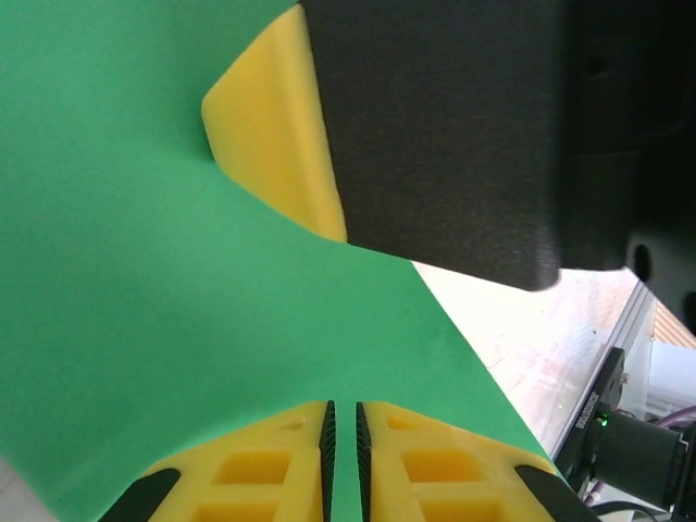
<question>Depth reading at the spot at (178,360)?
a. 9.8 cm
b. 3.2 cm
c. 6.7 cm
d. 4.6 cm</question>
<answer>a. 9.8 cm</answer>
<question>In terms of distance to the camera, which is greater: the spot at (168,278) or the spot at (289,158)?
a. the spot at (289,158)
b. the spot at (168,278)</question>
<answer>b. the spot at (168,278)</answer>
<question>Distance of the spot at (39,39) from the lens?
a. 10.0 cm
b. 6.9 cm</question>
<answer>b. 6.9 cm</answer>
